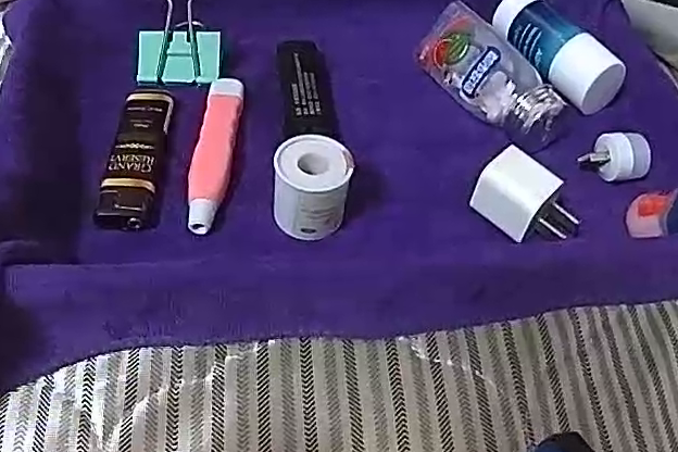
Someone sees this photo reflected in a mirror. Which half, left or right, should they look at to find the part of the purple towel at pixel (x=22, y=289)?
[A] right
[B] left
A
Would the gripper need to open less wide for the purple towel at pixel (x=22, y=289) than for the tape roll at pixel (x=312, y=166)?
[A] no
[B] yes
A
If held right in front of the wrist camera, which would block more of the view, the tape roll or the purple towel at pixel (x=22, y=289)?
[A] the tape roll
[B] the purple towel
B
